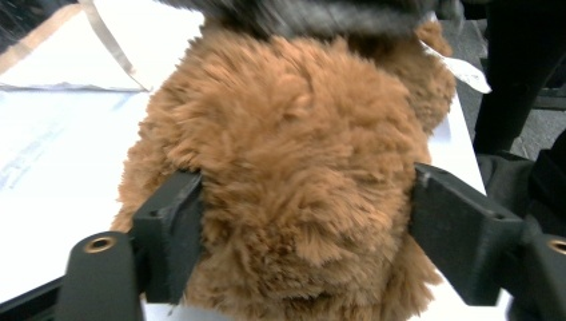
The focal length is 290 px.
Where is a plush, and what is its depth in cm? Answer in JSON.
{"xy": [299, 117], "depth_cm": 8.5}
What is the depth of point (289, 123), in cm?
8.5
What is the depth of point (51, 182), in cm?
23.8
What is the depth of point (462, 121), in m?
0.237
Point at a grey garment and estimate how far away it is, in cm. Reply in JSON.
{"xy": [287, 18], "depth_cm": 11.7}
